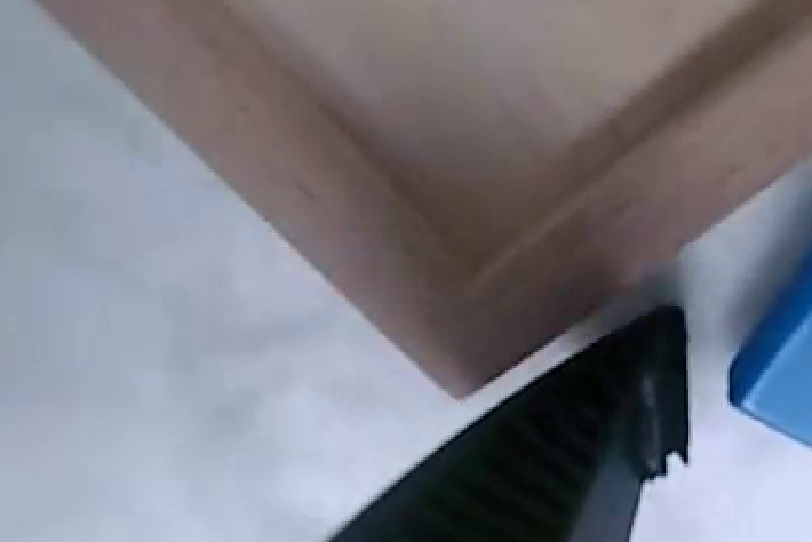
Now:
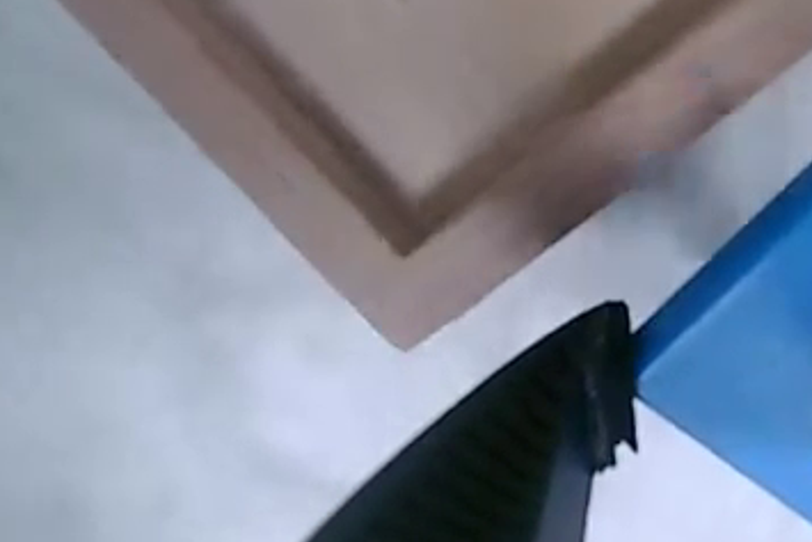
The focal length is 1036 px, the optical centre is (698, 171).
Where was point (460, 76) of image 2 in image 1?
[523, 69]
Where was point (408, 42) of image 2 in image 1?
[460, 27]
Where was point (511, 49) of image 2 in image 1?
[585, 35]
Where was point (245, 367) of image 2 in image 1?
[260, 417]
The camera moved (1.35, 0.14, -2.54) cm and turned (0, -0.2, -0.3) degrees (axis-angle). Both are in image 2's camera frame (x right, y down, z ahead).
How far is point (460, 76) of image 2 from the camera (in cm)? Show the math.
Same point in image 1: (523, 69)
Lens distortion: small
With the camera's turn undone = (523, 69) rotated by (0, 0.2, 0.3) degrees = (527, 68)
Shift in x = 527 - 460 = 67 px
Pixels from centre = 527 - 698 = -171 px
Depth = (focal length * move right - pixels from centre * move ahead) / shift = (1036 * 1.35 - (-171) * (-2.54)) / 67 = (1398.6 - 434.34) / 67 = 964.26 / 67 = 14.4 cm
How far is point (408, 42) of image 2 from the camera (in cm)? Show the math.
Same point in image 1: (460, 27)
Lens distortion: small
With the camera's turn undone = (460, 27) rotated by (0, 0.2, 0.3) degrees = (465, 26)
Shift in x = 465 - 408 = 57 px
Pixels from centre = 465 - 698 = -233 px
Depth = (focal length * move right - pixels from centre * move ahead) / shift = (1036 * 1.35 - (-233) * (-2.54)) / 57 = (1398.6 - 591.82) / 57 = 806.78 / 57 = 14.2 cm
